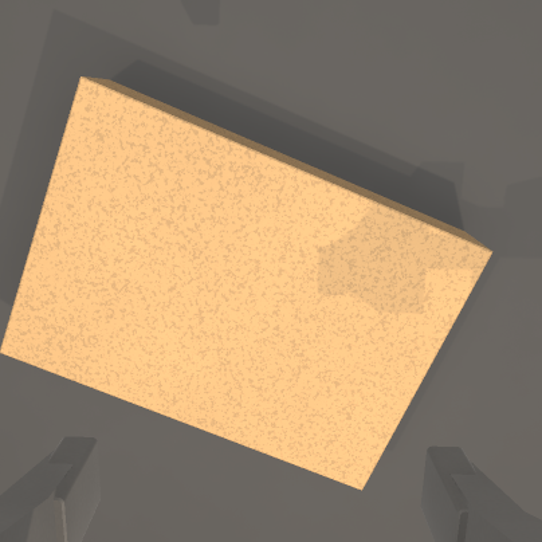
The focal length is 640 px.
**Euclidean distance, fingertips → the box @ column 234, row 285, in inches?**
It measures 6.6 in.

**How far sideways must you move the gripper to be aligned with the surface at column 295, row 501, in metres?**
Something like 0.021 m right.

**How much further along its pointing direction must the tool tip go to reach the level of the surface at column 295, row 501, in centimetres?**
22.7 cm ahead.

